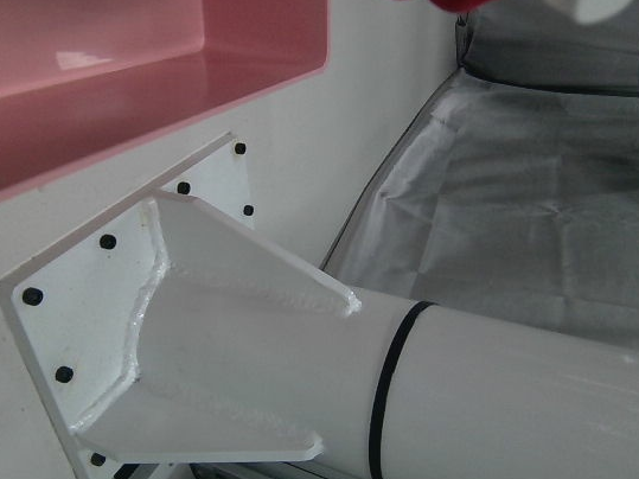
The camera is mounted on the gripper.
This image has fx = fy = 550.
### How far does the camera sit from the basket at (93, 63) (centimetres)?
~32.3 centimetres

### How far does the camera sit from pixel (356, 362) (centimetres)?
~32.6 centimetres

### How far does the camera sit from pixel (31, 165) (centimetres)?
~19.9 centimetres

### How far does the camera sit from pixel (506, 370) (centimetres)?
~30.4 centimetres

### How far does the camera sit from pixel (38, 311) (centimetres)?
~30.9 centimetres

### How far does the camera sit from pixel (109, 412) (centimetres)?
~36.8 centimetres

